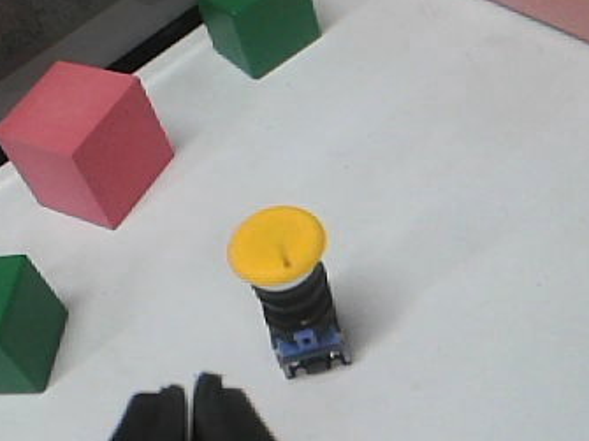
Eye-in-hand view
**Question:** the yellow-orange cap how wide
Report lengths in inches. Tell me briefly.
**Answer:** In reality, the yellow-orange cap is 1.4 in wide.

